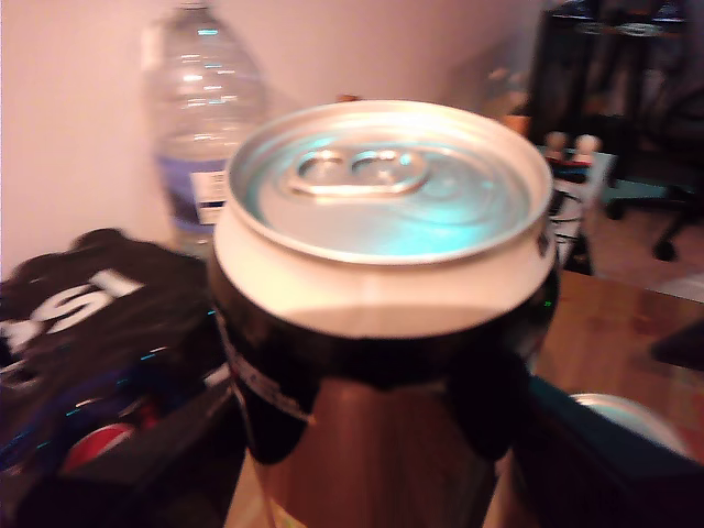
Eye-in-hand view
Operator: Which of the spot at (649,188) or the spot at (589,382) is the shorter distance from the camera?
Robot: The spot at (589,382)
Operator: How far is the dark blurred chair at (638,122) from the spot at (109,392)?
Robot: Approximately 114.6 in
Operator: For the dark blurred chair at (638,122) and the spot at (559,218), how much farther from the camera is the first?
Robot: Approximately 42.5 in
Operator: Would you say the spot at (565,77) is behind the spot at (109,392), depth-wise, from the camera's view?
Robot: Yes
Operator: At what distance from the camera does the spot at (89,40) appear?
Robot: Approximately 21.1 in
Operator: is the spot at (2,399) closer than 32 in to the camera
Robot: Yes
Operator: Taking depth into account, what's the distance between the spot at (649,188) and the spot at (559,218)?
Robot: Approximately 53.1 in
